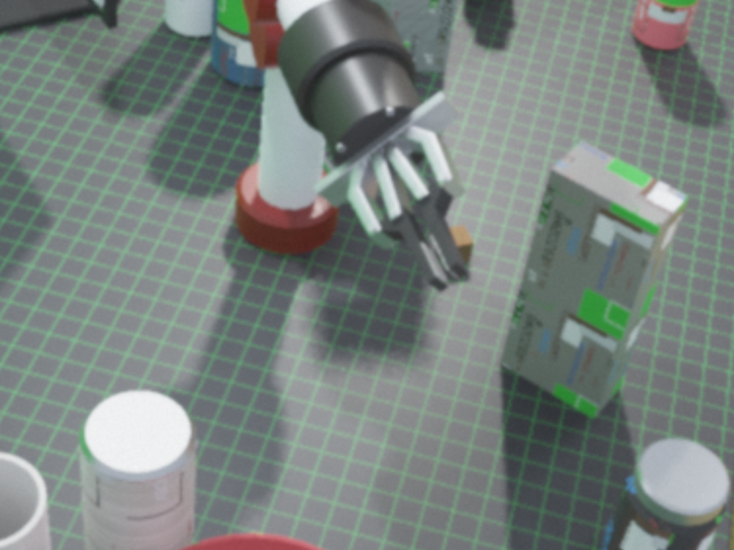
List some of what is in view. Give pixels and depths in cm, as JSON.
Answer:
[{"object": "can", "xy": [136, 484], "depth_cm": 80.2}, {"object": "box", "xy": [590, 276], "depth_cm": 95.1}]

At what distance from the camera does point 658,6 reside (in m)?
1.327

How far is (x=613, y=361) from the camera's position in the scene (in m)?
0.980

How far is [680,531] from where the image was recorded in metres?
0.867

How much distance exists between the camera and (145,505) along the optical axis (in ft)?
2.682

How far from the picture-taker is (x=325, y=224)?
3.615 feet

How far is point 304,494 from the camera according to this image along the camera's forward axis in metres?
0.951

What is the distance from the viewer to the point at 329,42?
31.93 inches

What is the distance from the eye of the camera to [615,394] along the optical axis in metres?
1.044
